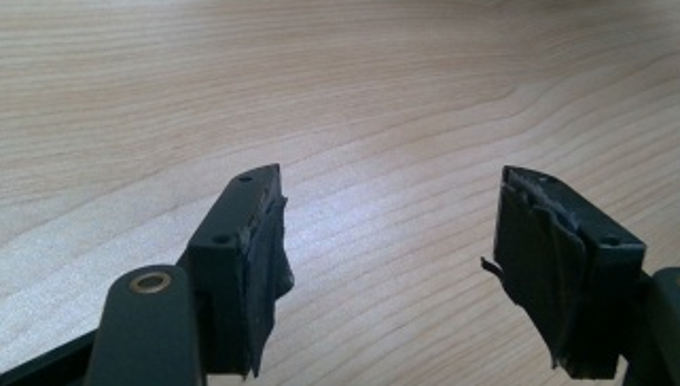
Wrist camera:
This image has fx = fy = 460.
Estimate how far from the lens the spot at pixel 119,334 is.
0.060 m
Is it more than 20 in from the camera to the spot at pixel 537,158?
nope
